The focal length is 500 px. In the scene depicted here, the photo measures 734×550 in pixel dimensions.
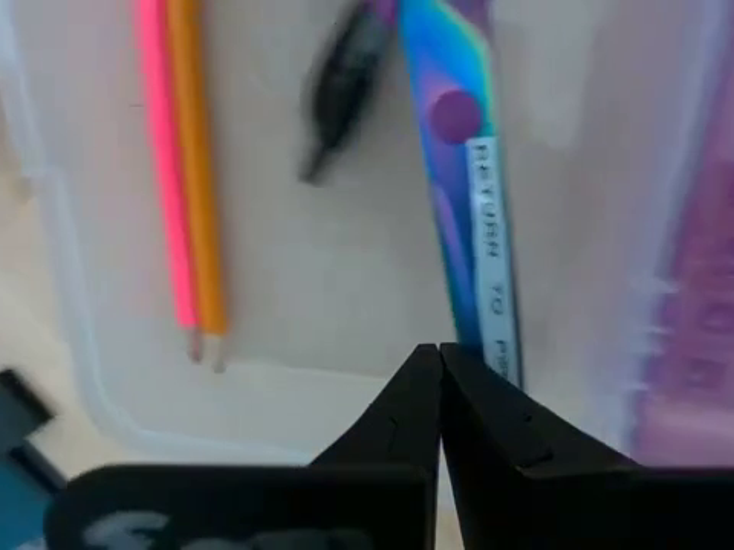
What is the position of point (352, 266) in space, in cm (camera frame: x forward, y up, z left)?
(13.9, 0.2, 0.4)

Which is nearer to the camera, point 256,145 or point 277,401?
point 256,145

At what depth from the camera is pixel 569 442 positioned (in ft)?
0.203

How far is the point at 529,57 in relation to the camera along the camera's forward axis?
11.1cm

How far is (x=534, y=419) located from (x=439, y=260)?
0.070m

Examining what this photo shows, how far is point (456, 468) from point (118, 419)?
0.141 m

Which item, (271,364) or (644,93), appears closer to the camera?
(644,93)

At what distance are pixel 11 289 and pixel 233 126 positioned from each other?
9.9 cm

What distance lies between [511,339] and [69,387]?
158 millimetres

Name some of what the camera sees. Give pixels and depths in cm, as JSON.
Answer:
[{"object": "purple-handled scissors", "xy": [465, 229], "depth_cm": 9.8}]

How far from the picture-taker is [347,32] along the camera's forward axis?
0.113 metres

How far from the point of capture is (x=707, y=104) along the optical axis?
0.107 m

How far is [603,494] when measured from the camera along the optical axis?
0.038m

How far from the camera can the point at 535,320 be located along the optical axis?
0.131 metres

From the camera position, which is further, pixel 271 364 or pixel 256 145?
pixel 271 364

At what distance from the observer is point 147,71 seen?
0.129 metres

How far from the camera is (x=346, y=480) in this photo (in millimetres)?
35

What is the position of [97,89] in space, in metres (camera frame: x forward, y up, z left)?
(0.135, 0.050, 0.073)
